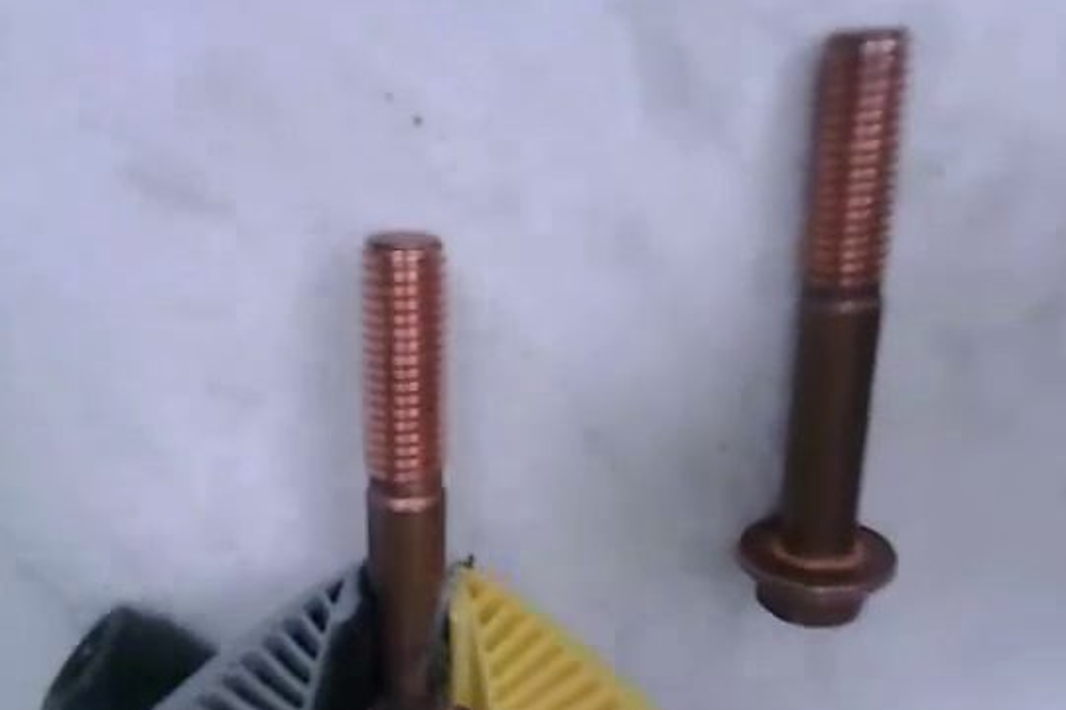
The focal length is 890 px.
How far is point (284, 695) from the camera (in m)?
0.104
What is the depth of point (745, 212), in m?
0.110
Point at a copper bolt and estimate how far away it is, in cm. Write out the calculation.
Location: (814, 563)
Edge pixels: (816, 624), (829, 39)
Span in pixels = sqrt((829 - 816)**2 + (624 - 39)**2) = 585 px
True span ~ 7.6 cm
Distance = focal length * true span / span in pixels = 890 * 7.6 / 585 = 11.6 cm
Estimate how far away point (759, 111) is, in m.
0.104
